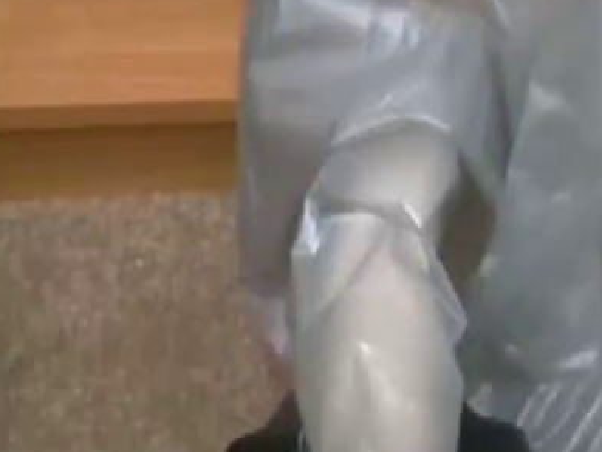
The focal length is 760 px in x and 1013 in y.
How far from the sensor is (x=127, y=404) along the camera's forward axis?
39.2cm

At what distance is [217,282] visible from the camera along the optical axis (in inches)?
17.03

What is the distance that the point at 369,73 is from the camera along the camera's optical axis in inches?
5.43

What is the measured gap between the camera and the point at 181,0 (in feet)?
1.458

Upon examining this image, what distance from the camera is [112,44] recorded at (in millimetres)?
423

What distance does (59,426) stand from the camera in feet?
1.255

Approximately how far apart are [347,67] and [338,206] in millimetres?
20

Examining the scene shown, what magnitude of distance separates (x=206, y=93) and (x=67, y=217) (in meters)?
0.102

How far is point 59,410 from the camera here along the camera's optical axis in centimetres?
38.7

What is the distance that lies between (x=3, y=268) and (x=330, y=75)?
13.04 inches

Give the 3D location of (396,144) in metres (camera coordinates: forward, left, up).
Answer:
(0.134, -0.017, 0.010)

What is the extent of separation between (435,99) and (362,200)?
19mm

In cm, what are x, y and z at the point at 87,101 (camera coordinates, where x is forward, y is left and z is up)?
(40.3, 11.2, 4.8)

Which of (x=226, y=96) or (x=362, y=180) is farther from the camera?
(x=226, y=96)

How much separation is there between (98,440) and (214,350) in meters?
0.072

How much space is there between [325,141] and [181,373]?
0.282 meters

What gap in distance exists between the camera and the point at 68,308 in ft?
1.358

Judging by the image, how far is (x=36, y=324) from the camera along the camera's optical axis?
40.8 centimetres

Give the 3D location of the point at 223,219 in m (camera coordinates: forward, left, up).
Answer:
(0.451, 0.046, 0.002)
